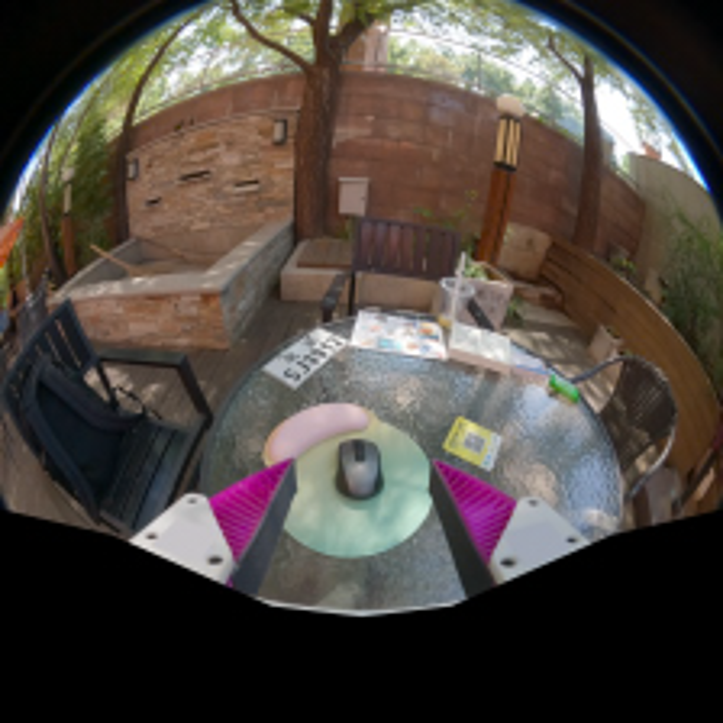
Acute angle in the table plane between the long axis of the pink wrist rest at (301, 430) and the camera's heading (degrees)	53
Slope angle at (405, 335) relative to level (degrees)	2
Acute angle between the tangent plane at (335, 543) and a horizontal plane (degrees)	0
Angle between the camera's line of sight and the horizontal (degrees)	38
